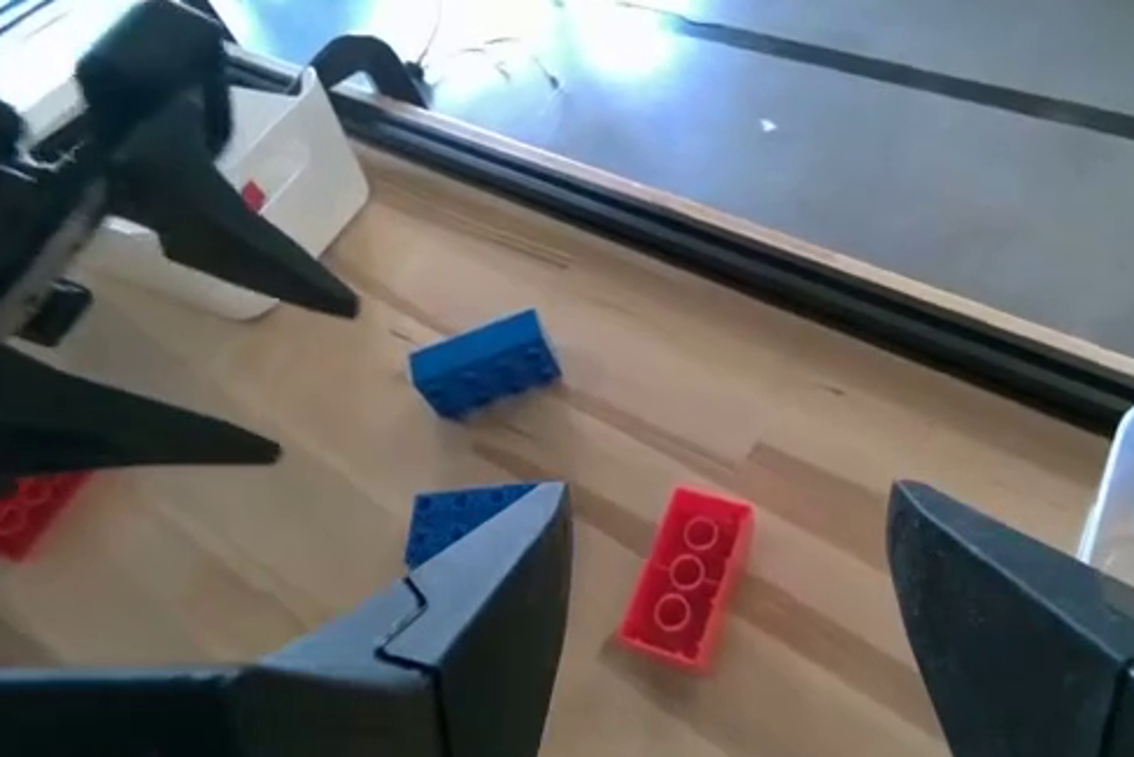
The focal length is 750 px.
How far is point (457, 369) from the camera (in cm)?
35.1
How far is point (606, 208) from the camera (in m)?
0.425
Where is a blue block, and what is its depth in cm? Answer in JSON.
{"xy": [483, 366], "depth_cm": 35.3}
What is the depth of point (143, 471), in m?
0.388
